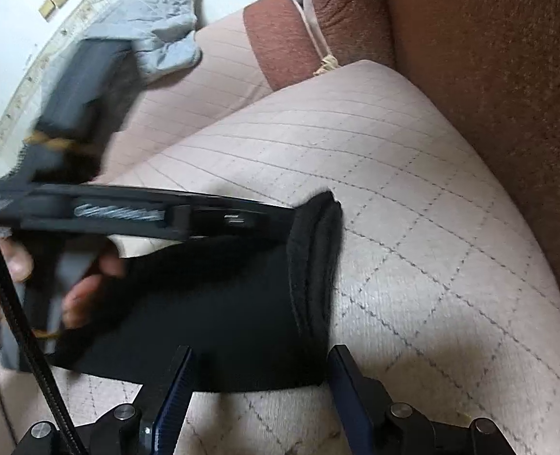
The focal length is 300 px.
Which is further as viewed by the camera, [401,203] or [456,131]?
[456,131]

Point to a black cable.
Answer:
[13, 312]

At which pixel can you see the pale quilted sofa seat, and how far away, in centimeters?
(425,234), 15.2 centimeters

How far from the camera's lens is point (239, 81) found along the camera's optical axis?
57.1 centimetres

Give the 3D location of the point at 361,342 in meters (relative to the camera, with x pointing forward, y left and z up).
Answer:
(0.122, -0.037, -0.050)

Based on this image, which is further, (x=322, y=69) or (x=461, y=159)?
(x=322, y=69)

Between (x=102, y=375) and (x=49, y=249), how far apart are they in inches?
3.67

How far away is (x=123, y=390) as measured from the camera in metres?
0.14

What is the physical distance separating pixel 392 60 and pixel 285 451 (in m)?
0.64

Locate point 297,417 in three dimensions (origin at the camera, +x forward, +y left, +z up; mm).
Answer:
(106, -9, -78)

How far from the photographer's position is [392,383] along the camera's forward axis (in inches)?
4.02

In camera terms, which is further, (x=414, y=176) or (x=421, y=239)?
(x=414, y=176)

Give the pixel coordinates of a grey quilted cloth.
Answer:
(163, 28)

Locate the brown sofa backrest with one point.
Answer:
(521, 79)

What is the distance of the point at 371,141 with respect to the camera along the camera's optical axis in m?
0.25

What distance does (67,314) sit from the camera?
0.13m

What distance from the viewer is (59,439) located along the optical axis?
0.05 m

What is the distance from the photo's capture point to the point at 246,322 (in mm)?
145

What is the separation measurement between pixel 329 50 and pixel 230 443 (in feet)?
2.06

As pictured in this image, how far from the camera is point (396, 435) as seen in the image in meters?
0.06

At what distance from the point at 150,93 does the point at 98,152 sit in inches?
23.72
